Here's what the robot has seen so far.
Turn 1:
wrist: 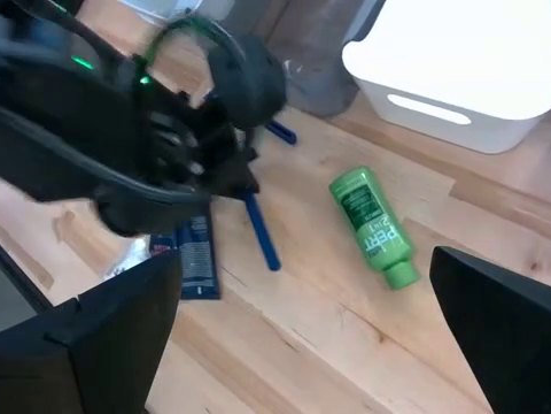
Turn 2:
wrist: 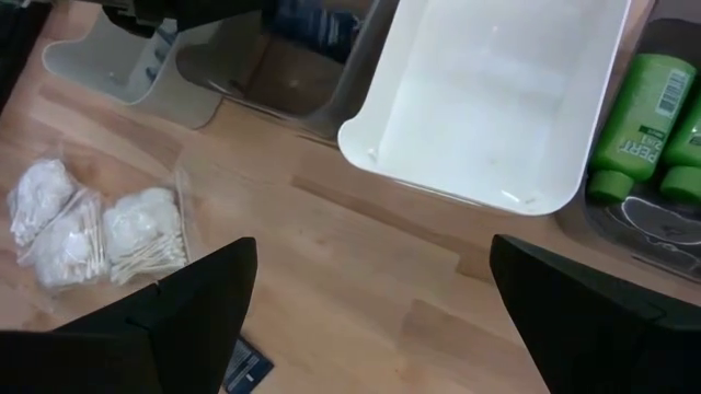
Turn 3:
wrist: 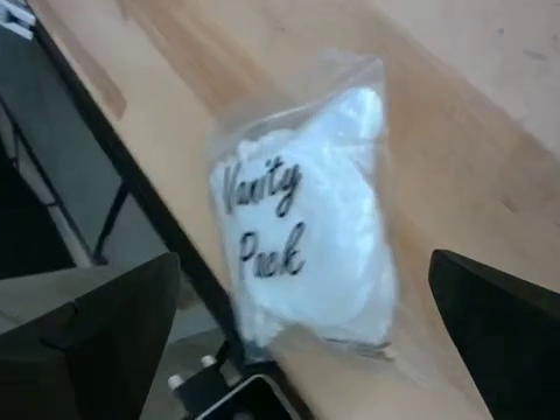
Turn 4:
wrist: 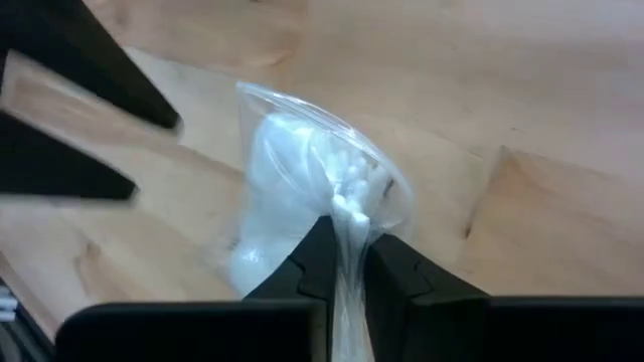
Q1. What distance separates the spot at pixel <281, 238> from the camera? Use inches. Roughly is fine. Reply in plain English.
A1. It's roughly 5 in from the lens.

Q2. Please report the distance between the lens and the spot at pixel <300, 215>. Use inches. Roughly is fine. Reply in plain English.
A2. Its depth is about 5 in.

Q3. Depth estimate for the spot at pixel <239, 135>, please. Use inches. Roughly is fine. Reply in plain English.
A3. I'd say 6 in.

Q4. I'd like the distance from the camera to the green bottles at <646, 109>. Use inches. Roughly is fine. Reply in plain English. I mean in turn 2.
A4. The depth is 9 in.

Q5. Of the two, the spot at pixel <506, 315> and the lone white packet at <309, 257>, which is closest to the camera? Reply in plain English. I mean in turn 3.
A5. Looks like the spot at pixel <506, 315>.

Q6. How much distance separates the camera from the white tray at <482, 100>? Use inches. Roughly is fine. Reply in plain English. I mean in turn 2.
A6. Maybe 11 in.

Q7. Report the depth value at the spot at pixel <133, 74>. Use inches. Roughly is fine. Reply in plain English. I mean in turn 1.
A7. The depth is 9 in.

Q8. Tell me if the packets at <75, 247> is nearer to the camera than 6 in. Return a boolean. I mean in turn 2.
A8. false

